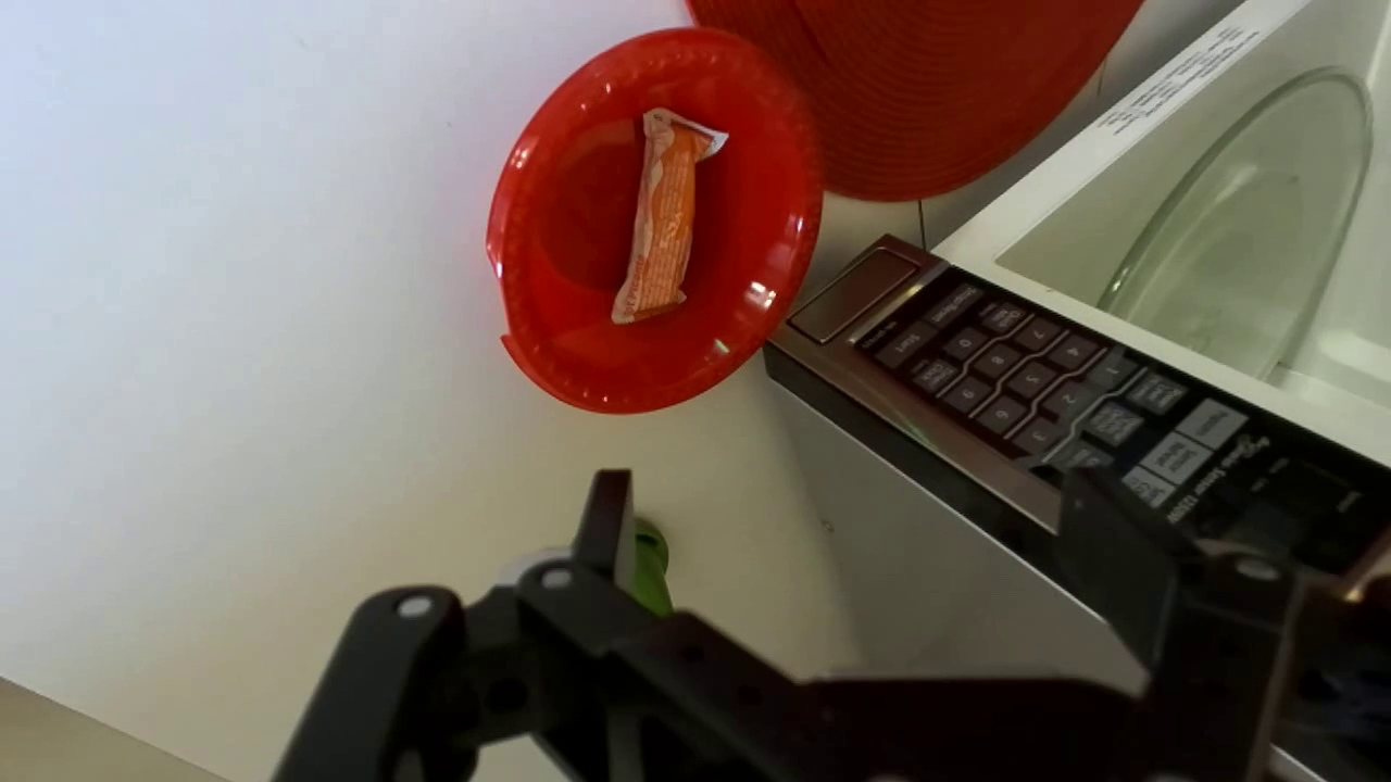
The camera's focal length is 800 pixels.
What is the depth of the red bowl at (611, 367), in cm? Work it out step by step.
Actual size ≈ 14.4 cm
Opposite edges: (625, 42), (685, 399)
Size in the image = sqrt((685 - 625)^2 + (399 - 42)^2) = 362 px
Distance = focal length * actual size / size in the image = 800 * 14.4 / 362 = 31.8 cm
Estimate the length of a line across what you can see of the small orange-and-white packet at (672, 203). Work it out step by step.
Actual size ≈ 8.0 cm
Opposite edges: (655, 314), (686, 120)
Size in the image = sqrt((686 - 655)^2 + (314 - 120)^2) = 196 px
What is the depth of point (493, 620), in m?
0.11
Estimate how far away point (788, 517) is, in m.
0.51
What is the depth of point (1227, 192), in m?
0.50
